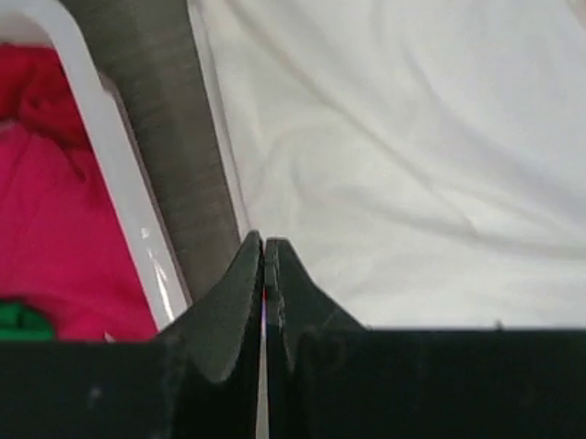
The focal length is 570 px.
Operator: From the camera's point of view, is the surface at (303,310) or the surface at (179,159) farther away?
Robot: The surface at (179,159).
Operator: Depth check: is the surface at (554,182) in front of the surface at (50,121) from the camera's point of view? Reply YES or NO.
Robot: NO.
Operator: Depth to the surface at (428,128), please.
Robot: About 321 mm.
